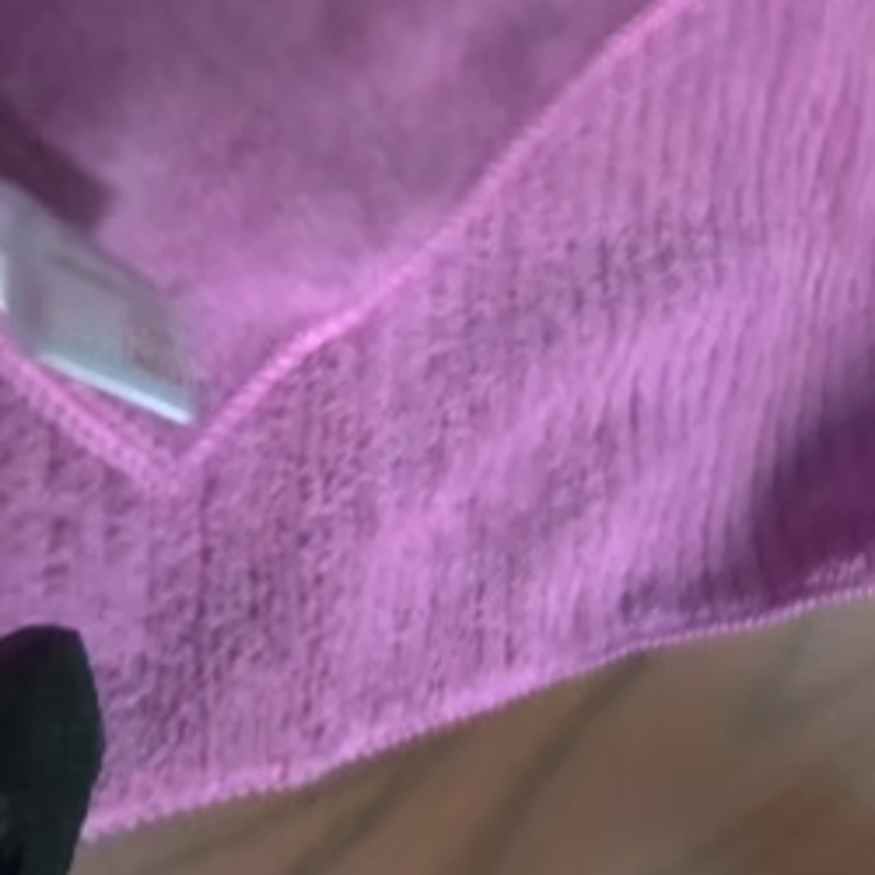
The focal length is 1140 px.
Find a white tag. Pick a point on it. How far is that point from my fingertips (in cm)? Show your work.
Where the fingertips would meet: pixel (599, 692), depth ≈ 9.5 cm
White tag: pixel (92, 327), depth ≈ 13.6 cm
Forward = object depth - fingertip depth = 13.6 - 9.5 = 4.1 cm
Right of the fingertips ≈ -6.1 cm
Down from the fingertips ≈ -2.9 cm
Total distance = sqrt(forward^2 + right^2 + down^2) = sqrt(4.1^2 + (-6.1)^2 + (-2.9)^2) = 7.9 cm
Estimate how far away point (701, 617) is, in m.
0.241
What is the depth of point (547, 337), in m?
0.199
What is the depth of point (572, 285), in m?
0.203
